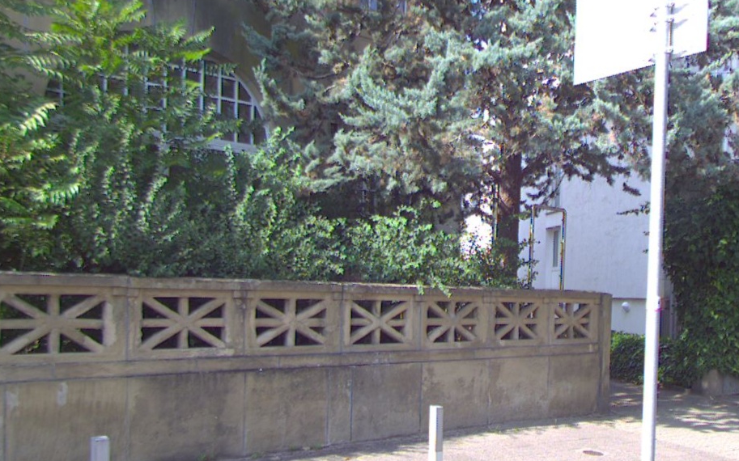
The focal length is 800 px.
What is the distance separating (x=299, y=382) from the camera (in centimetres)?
671

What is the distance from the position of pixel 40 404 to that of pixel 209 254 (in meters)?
1.74

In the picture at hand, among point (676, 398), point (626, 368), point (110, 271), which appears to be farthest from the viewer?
point (626, 368)

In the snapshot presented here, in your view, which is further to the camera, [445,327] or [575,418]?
[575,418]

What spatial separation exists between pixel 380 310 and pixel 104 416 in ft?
9.39

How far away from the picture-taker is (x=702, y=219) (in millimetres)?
10603

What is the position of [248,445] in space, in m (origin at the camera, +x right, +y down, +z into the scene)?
(-0.97, 1.65, 6.40)

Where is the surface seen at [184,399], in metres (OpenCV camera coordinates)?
(-1.38, 1.23, 6.09)

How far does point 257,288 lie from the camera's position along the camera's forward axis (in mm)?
6575

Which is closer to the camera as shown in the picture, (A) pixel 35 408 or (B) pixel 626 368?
(A) pixel 35 408

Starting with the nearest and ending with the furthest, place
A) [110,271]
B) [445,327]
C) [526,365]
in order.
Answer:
[110,271]
[445,327]
[526,365]

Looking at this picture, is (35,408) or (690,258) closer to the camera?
(35,408)

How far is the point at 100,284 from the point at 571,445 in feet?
13.9

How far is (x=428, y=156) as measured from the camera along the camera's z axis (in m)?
7.46

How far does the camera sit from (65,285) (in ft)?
18.7

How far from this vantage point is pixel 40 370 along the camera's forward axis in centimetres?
556

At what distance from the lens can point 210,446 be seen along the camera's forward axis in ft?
20.2

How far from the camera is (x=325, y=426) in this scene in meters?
6.85

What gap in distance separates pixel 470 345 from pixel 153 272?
10.8 ft

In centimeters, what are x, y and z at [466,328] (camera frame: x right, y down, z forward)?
(98, 95, 796)

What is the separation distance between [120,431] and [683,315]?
8.43 metres

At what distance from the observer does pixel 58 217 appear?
6.07 m

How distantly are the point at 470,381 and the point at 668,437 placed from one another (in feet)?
6.76
